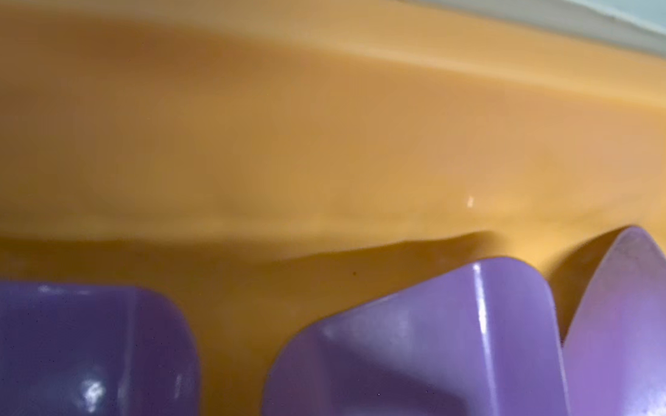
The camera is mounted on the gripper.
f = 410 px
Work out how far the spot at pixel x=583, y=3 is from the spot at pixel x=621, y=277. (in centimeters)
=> 7.1
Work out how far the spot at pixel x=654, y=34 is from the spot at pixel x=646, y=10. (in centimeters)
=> 0.6
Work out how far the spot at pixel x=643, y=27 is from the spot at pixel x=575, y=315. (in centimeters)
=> 7.5
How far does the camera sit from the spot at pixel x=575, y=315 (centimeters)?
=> 10.3
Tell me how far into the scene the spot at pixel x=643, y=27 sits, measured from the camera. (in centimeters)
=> 9.9
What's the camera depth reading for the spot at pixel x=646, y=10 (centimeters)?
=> 10.0
